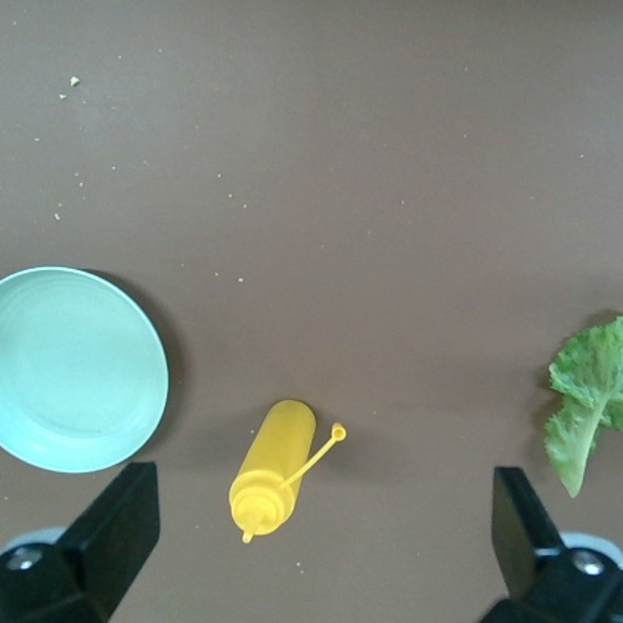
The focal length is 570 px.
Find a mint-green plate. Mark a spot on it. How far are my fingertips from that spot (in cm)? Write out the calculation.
Where the fingertips would meet: pixel (330, 479), depth ~ 16.4 cm
Mint-green plate: pixel (61, 356), depth ~ 54.3 cm
Ahead = object depth - fingertip depth = 54.3 - 16.4 = 37.9 cm
Right of the fingertips ~ -28.3 cm
Down from the fingertips ~ 2.2 cm
Total distance = sqrt(ahead**2 + right**2 + down**2) = sqrt(37.9**2 + (-28.3)**2 + 2.2**2) = 47.4 cm
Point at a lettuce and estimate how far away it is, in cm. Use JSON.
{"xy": [619, 372], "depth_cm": 50.9}
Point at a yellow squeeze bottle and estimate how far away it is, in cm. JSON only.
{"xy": [264, 490], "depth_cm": 40.1}
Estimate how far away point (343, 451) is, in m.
0.551
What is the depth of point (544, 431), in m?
0.541
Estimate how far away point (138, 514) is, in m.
0.137
